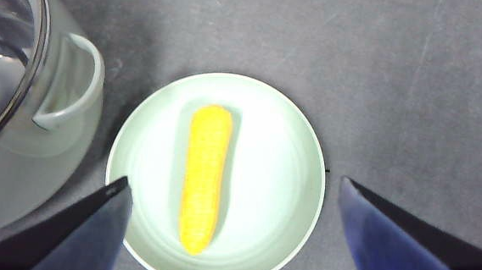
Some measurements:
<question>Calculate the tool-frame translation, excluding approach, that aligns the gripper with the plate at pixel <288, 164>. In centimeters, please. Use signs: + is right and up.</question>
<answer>+5.2, -11.3</answer>
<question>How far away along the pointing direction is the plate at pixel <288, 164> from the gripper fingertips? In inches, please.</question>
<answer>8.6</answer>
